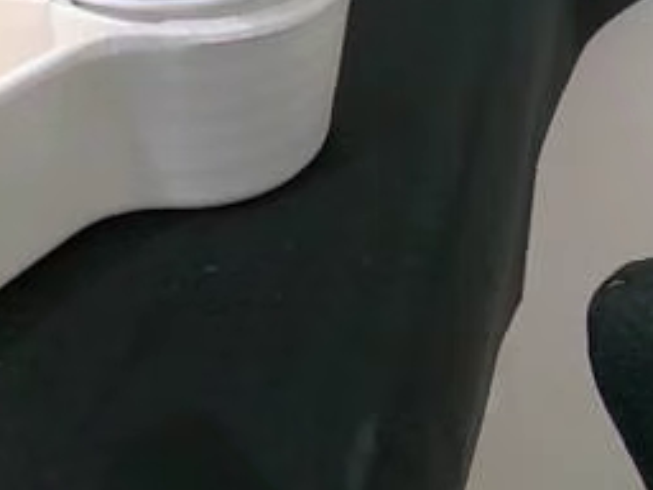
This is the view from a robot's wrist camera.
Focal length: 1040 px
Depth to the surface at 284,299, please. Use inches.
It's about 7 in away.
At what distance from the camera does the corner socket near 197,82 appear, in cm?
I'd estimate 17 cm.
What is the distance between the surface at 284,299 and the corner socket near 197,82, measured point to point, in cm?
Roughly 4 cm.
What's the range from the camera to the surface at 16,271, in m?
Roughly 0.18 m.
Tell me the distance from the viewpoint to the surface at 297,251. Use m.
0.20 m.
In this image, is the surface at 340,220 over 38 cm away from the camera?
No
